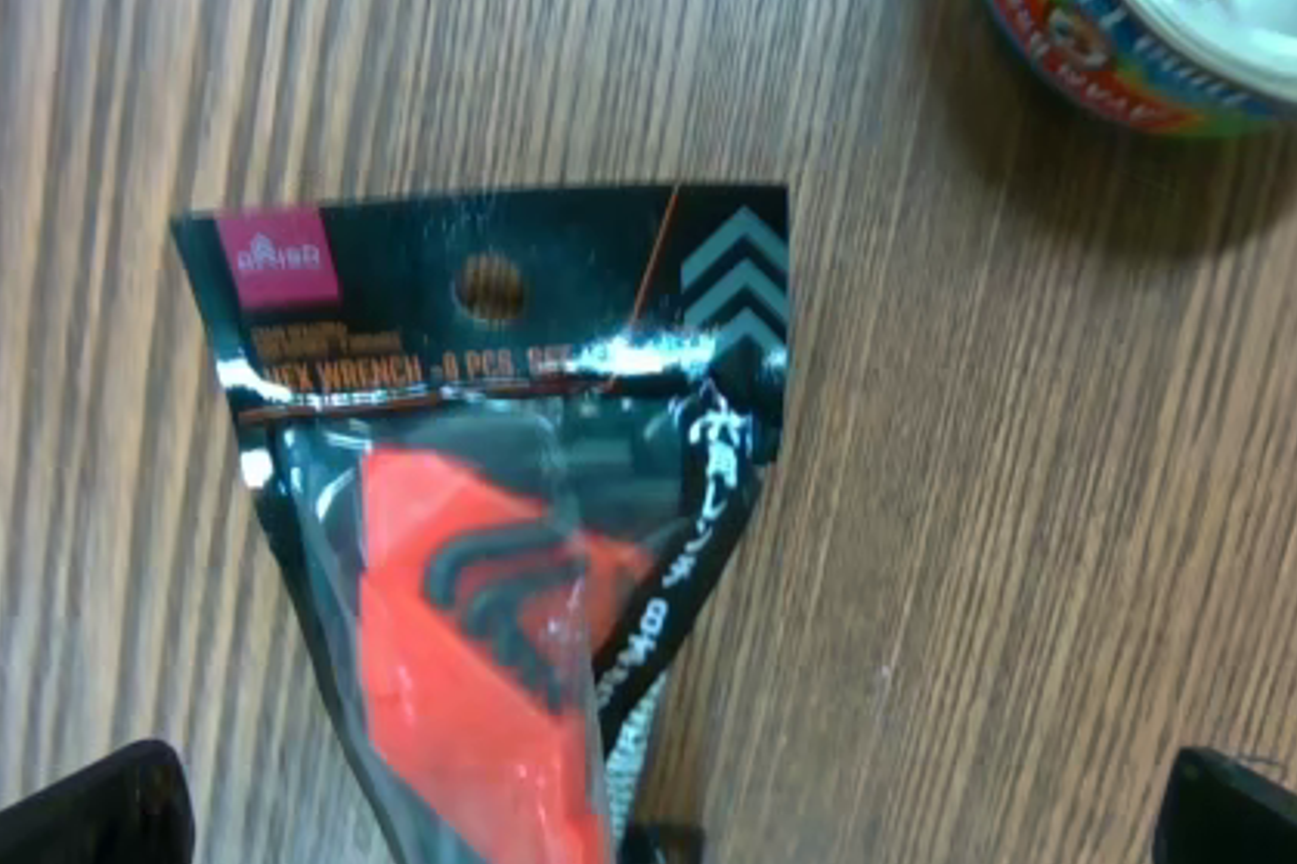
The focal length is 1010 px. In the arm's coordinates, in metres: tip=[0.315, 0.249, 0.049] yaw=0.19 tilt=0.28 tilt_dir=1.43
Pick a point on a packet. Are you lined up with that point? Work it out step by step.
Packet: pixel (503, 354)
Going straight down, the gripper lands at: (646, 635)
Error right in the image ~ -0.018 m
Error up in the image ~ 0.037 m
Image right, in the arm's axes = (cos(yaw), sin(yaw)) = (cos(0.19), sin(0.19)) = (0.982, 0.189)
Image up, in the arm's axes = (-sin(yaw), cos(yaw)) = (-0.189, 0.982)
Move = error right * image right + error up * image up = -0.018 * (0.982, 0.189) + 0.037 * (-0.189, 0.982) = (-0.025, 0.033) m
Goal = tip + move = (0.315, 0.249) + (-0.025, 0.033) = (0.290, 0.282) m
Distance to move = sqrt((-0.025)**2 + 0.033**2) = 0.041 m
Lined up (within 0.02 m)? 0.041 >= 0.02, so no
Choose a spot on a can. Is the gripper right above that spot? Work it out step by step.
Can: pixel (1224, 1)
Going straight down, the gripper lands at: (646, 635)
Error right in the image ~ 0.065 m
Error up in the image ~ 0.080 m
Image right, in the arm's axes = (cos(yaw), sin(yaw)) = (cos(0.19), sin(0.19)) = (0.982, 0.189)
Image up, in the arm's axes = (-sin(yaw), cos(yaw)) = (-0.189, 0.982)
Move = error right * image right + error up * image up = 0.065 * (0.982, 0.189) + 0.080 * (-0.189, 0.982) = (0.049, 0.091) m
Goal = tip + move = (0.315, 0.249) + (0.049, 0.091) = (0.364, 0.340) m
Distance to move = sqrt(0.049**2 + 0.091**2) = 0.103 m
Lined up (within 0.02 m)? 0.103 >= 0.02, so no
